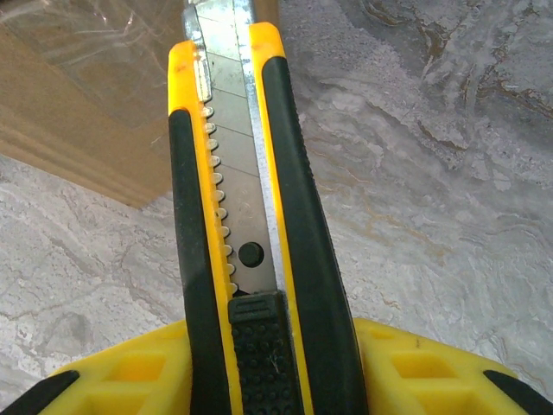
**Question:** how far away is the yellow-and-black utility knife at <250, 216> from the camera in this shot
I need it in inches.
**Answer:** 2.9 inches

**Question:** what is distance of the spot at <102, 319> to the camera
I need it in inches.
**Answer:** 9.2 inches

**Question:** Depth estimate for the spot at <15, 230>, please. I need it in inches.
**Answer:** 9.8 inches

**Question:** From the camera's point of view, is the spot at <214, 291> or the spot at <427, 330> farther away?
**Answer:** The spot at <427, 330>

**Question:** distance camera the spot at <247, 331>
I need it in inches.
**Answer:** 2.7 inches

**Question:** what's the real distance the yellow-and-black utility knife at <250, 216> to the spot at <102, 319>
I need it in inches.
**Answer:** 8.3 inches

